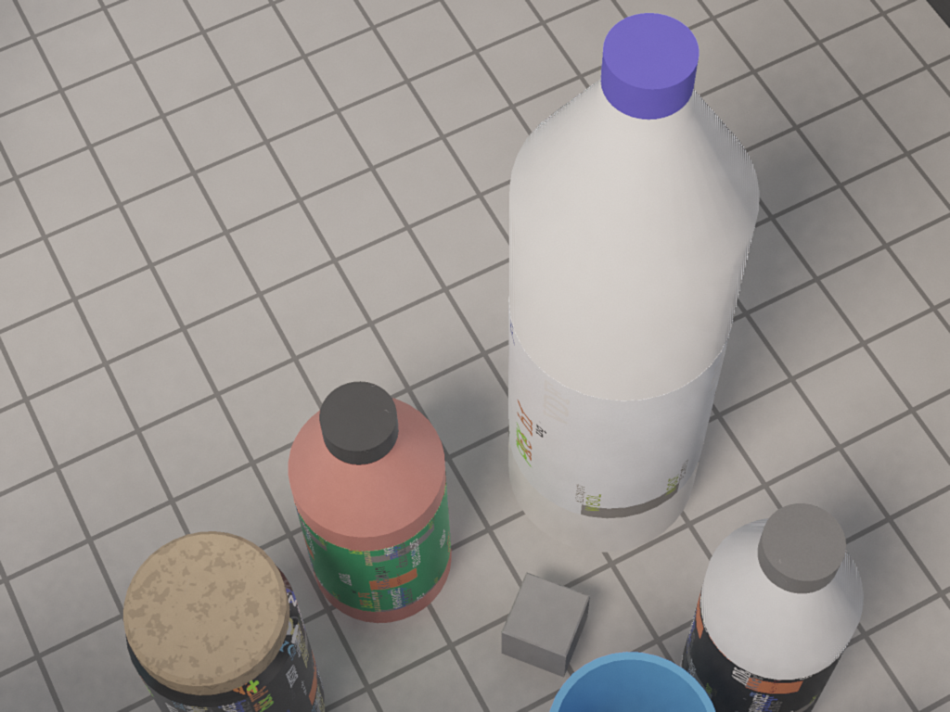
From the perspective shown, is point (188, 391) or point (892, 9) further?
point (892, 9)

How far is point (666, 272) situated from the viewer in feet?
1.902

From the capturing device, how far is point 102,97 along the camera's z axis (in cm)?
91.6

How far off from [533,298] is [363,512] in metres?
0.121

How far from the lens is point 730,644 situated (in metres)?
0.652

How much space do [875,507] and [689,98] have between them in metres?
0.317

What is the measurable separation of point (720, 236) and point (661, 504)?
205mm

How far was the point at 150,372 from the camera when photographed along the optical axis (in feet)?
2.747

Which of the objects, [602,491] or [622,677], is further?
[602,491]

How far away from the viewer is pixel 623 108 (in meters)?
0.542

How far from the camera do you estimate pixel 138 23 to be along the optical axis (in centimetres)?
94.0

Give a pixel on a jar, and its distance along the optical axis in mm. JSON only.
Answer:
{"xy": [219, 629], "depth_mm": 632}

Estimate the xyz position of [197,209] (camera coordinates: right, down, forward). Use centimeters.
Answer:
(-14.3, -7.5, 88.2)

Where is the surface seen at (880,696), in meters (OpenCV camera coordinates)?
(0.179, 0.150, 0.755)

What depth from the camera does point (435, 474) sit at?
69.3 cm

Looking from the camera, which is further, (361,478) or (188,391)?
(188,391)

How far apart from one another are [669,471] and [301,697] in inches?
7.09

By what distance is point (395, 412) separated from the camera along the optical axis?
66.1 centimetres
